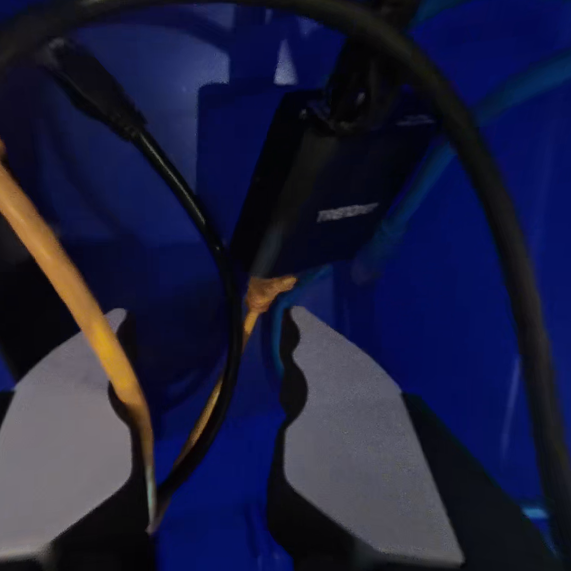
Which lies at the greater depth: the spot at pixel 121,315 or the spot at pixel 178,312?
spot at pixel 178,312
Which is the more faraway one, the spot at pixel 277,34 or the spot at pixel 535,441?
spot at pixel 277,34
Range to the spot at pixel 50,102? Measure in centimetres. No need to be exact.
14
